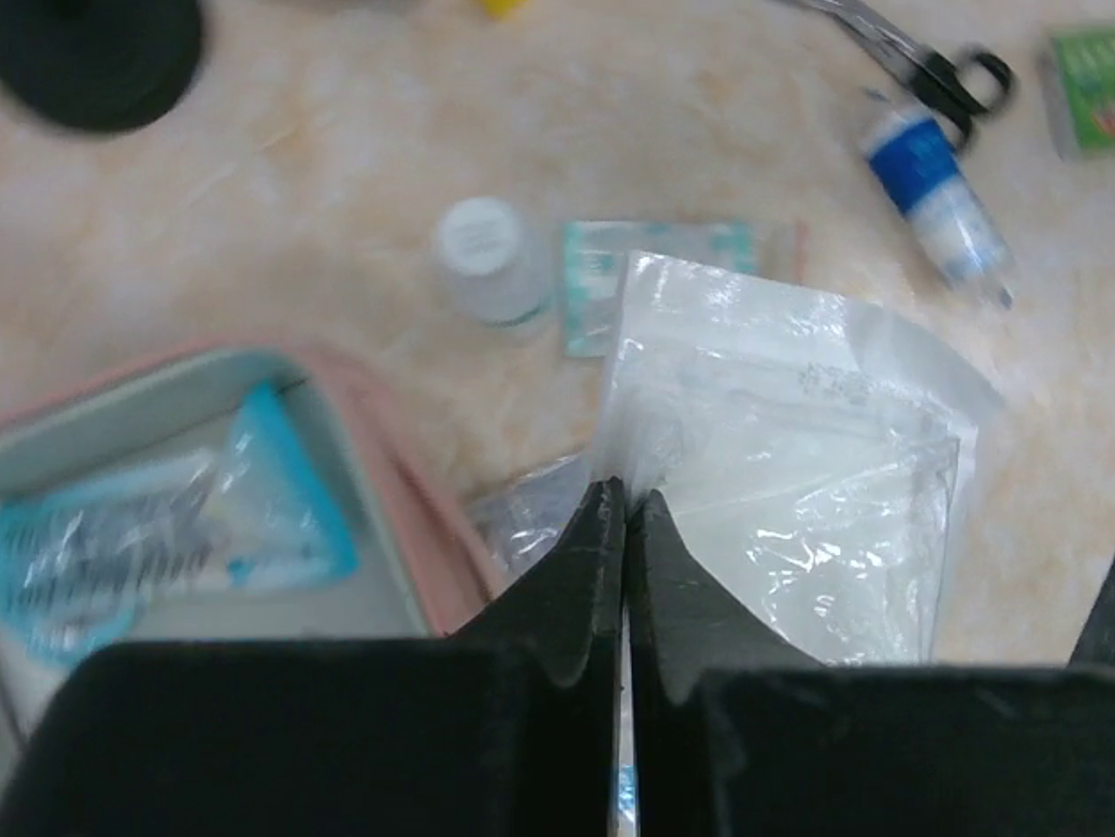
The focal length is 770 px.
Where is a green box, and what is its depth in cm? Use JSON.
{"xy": [1098, 115], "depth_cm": 36.8}
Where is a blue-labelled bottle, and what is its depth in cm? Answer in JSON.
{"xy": [903, 145], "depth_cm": 34.9}
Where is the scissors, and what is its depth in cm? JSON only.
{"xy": [919, 68], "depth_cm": 37.9}
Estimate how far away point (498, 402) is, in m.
0.367
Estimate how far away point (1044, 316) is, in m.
0.379
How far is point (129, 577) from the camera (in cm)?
31.8
